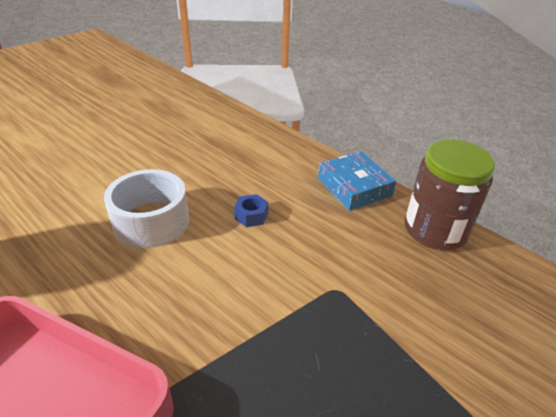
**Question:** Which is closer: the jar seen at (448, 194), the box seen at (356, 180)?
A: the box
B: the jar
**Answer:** B

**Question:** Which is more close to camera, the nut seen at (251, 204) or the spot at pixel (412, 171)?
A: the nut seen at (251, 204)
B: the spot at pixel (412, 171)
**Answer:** A

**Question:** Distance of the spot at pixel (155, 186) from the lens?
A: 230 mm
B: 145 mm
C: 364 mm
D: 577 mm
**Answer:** D

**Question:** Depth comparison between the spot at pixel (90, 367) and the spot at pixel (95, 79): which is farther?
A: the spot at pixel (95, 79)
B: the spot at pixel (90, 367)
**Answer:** A

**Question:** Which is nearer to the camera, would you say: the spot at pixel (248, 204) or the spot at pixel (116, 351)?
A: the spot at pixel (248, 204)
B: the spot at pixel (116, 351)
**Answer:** B

